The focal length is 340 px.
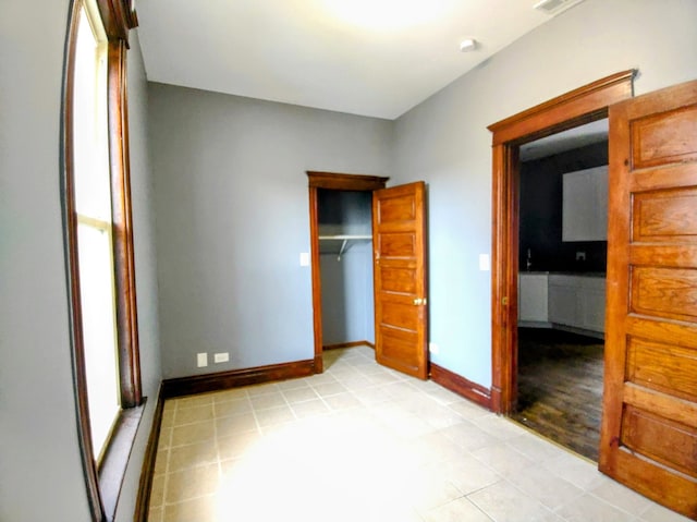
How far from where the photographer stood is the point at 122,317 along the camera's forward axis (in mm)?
1627

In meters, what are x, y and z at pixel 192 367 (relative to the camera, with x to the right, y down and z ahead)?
(-1.46, 1.00, 3.19)

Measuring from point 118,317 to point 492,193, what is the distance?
102 inches

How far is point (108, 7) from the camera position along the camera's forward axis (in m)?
1.44

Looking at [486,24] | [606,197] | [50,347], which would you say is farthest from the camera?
[606,197]

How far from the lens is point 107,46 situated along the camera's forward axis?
161cm

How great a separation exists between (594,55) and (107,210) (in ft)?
9.16

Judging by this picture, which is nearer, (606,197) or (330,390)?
(330,390)

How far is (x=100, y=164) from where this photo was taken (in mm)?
1577

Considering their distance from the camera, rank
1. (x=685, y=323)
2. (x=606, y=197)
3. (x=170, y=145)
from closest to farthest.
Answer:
(x=685, y=323)
(x=170, y=145)
(x=606, y=197)

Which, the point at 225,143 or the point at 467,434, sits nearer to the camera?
the point at 467,434

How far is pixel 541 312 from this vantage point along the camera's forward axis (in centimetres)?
531

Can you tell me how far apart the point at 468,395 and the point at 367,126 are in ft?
9.74

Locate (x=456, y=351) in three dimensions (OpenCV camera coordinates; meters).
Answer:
(1.00, 0.83, 3.15)

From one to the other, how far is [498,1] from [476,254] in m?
1.74

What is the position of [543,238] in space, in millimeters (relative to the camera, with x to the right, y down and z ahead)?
(3268, -382, 5719)

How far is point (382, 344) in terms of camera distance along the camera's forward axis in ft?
12.8

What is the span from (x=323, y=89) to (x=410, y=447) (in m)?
3.05

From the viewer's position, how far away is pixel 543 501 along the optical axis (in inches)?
70.2

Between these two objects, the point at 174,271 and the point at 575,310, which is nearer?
the point at 174,271

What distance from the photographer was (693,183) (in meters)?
1.59

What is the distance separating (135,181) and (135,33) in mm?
1037

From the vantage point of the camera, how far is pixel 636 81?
1832mm
